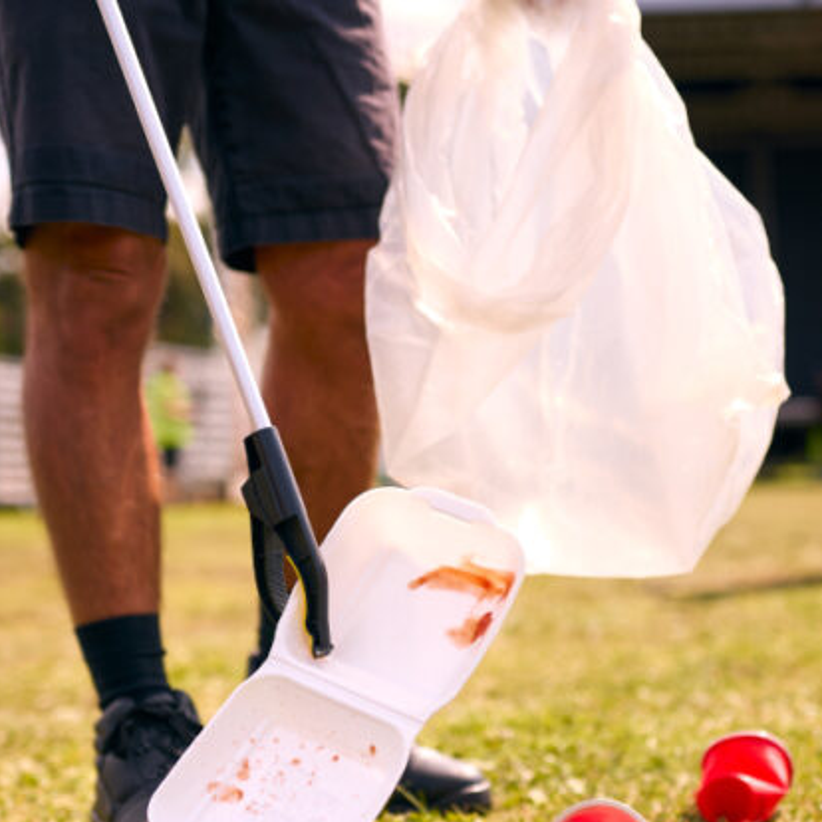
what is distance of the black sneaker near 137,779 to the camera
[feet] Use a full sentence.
From where the picture was taken, the black sneaker near 137,779 is about 6.1 ft away.

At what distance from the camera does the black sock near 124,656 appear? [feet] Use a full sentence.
The estimated depth of the black sock near 124,656 from the camera is 6.2 ft.

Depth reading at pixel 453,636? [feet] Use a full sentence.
Looking through the camera, pixel 453,636 is about 5.5 ft away.

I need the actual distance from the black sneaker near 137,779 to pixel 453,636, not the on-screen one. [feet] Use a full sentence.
From the black sneaker near 137,779 to pixel 453,636 it is 1.2 ft.

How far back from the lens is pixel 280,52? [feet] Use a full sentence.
The depth of pixel 280,52 is 6.4 ft.

